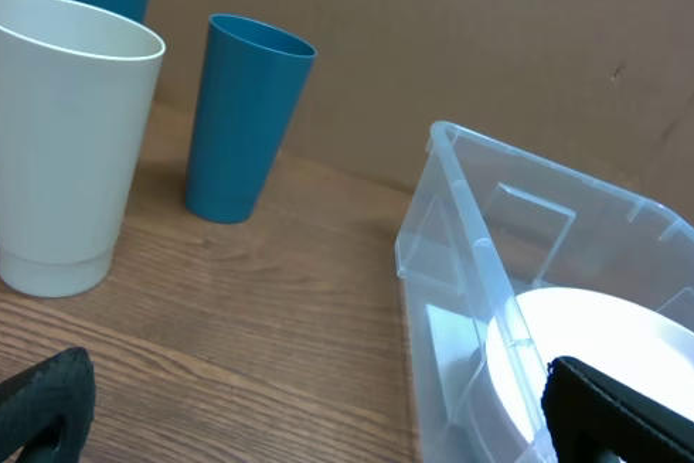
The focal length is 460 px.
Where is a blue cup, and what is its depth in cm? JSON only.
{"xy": [257, 65], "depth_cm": 34.0}
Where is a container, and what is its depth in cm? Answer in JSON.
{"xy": [521, 227], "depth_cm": 46.9}
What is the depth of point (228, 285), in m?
0.35
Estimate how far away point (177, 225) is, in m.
0.40
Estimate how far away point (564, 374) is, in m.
0.09
